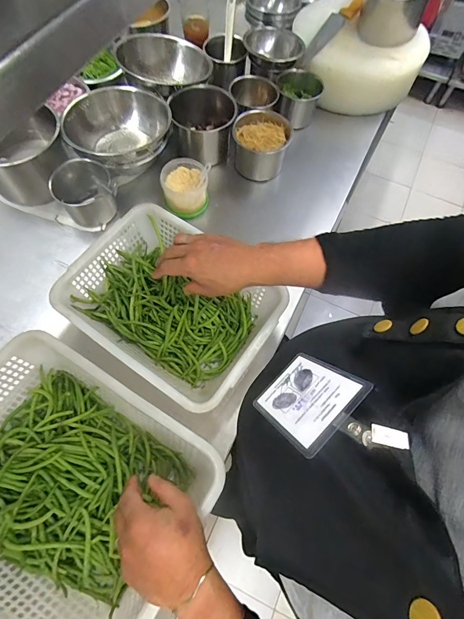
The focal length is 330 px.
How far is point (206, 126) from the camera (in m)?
0.712
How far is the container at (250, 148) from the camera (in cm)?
75.9
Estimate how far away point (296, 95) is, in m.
0.781
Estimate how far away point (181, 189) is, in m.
0.677
